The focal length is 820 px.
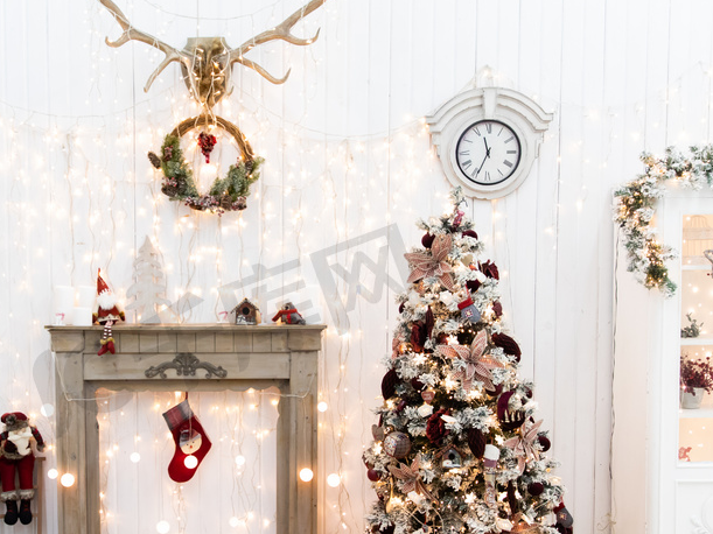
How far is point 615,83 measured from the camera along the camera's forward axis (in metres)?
4.03

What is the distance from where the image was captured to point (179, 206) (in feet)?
12.1

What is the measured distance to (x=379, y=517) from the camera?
3.15m

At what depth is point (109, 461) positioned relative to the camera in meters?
3.59

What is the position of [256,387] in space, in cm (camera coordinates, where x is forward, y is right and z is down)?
(358, -44, 53)

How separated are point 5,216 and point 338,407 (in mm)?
1758

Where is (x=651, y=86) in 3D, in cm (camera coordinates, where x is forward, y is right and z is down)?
(406, 130, -80)

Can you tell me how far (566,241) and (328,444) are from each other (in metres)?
1.42

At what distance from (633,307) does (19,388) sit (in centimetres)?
273

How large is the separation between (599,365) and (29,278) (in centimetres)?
263

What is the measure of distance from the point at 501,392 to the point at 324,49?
1.76 metres

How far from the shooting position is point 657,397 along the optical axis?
11.7 feet

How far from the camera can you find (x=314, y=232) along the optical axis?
149 inches

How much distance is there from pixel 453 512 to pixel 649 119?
2.08 meters

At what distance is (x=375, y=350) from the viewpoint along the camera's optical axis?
3809 millimetres

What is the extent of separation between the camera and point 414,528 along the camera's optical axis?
307 centimetres

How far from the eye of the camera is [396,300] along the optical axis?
3832mm

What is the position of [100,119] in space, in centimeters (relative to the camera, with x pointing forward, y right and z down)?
(366, -116, -67)
